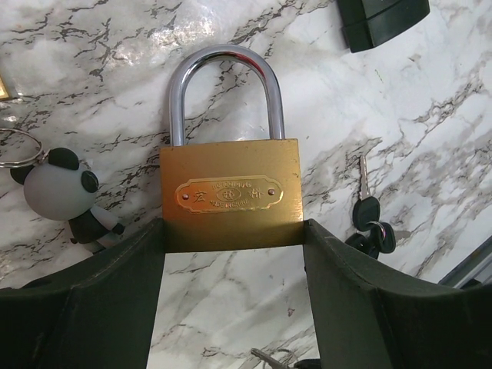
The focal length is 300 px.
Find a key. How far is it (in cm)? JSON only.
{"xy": [366, 211], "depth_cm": 24.3}
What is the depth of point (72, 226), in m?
0.13
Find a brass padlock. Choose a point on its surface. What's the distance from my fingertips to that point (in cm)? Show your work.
Where the fingertips would meet: at (235, 226), depth: about 14.9 cm
Brass padlock: at (231, 194), depth: about 13.4 cm
Forward = object depth - fingertip depth = 13.4 - 14.9 = -1.5 cm
Right of the fingertips: about -0.1 cm
Down from the fingertips: about -1.6 cm
Total distance = sqrt(forward^2 + right^2 + down^2) = sqrt((-1.5)^2 + (-0.1)^2 + (-1.6)^2) = 2.2 cm
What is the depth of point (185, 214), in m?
0.13
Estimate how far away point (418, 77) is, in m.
0.24
